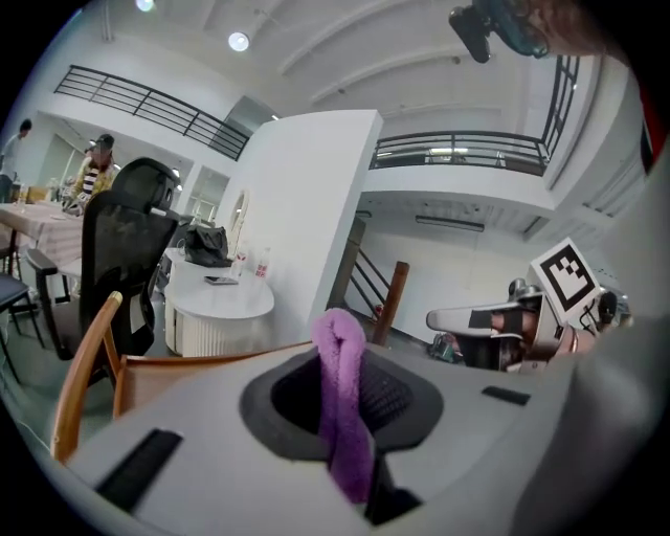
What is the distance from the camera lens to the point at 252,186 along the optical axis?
5.818 feet

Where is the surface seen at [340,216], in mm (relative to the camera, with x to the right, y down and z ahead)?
(30, -242, 753)

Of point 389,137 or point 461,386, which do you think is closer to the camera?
point 461,386

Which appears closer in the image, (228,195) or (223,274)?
(223,274)

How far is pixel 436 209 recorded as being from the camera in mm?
2634

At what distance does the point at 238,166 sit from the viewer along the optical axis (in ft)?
10.013

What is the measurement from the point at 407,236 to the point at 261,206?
9.620ft

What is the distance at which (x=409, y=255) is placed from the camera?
10.242 ft

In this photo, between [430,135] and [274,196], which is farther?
[430,135]

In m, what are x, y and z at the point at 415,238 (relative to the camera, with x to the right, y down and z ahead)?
(1.711, -0.577, 3.112)

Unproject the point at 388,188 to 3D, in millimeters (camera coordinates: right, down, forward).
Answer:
(844, -1188, 2237)

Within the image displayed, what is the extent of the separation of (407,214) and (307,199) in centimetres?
303.7

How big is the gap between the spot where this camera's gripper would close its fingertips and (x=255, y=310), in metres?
0.511

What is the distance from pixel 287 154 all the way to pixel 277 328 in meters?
1.568

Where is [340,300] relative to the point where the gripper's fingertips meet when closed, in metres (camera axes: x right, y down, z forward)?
(0.028, 0.156, 0.798)

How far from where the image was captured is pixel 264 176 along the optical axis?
1590 millimetres

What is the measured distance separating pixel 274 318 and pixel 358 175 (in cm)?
97.0

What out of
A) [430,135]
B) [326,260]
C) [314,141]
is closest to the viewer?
[326,260]

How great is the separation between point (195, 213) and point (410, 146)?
16.417 ft

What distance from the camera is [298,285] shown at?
2.734 feet

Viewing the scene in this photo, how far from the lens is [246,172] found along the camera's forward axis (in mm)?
2277

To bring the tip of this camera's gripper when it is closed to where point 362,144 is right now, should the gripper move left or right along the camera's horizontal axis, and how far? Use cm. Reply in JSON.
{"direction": "right", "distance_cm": 15.2}

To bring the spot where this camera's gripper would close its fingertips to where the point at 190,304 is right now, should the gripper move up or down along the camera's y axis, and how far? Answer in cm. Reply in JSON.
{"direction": "down", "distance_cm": 6.3}

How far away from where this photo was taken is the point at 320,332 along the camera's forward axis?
8.7 cm

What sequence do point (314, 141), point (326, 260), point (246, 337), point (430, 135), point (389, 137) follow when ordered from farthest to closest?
point (389, 137) > point (430, 135) > point (314, 141) > point (326, 260) > point (246, 337)

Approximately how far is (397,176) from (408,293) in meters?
2.207

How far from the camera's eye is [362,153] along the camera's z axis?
76.4 cm
